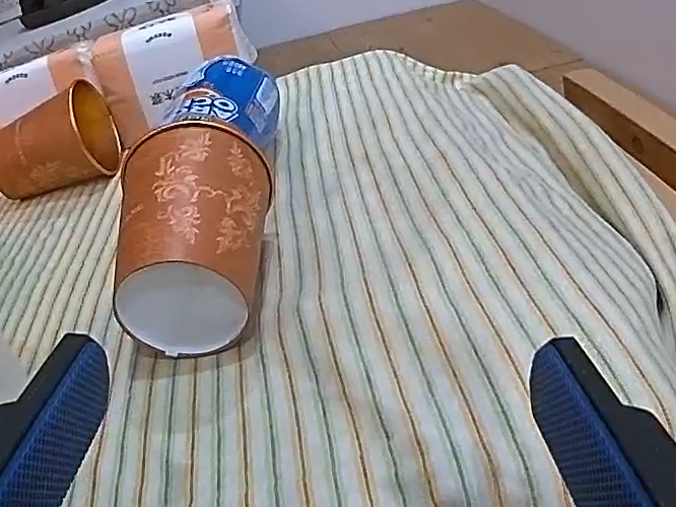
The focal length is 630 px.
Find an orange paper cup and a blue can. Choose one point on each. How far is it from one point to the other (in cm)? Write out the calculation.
Orange paper cup: at (198, 190), depth ≈ 25.1 cm
Blue can: at (231, 94), depth ≈ 35.4 cm
Gap across the image ≈ 5.1 cm
Depth gap = 35.4 - 25.1 = 10.3 cm
Straight-line distance = √(gap across the image² + depth gap²) = √(5.1² + 10.3²) = 11.5 cm
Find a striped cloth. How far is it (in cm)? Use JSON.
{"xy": [344, 483], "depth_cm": 17.6}
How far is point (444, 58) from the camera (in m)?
1.446
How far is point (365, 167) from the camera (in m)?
0.353
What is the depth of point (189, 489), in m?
0.186
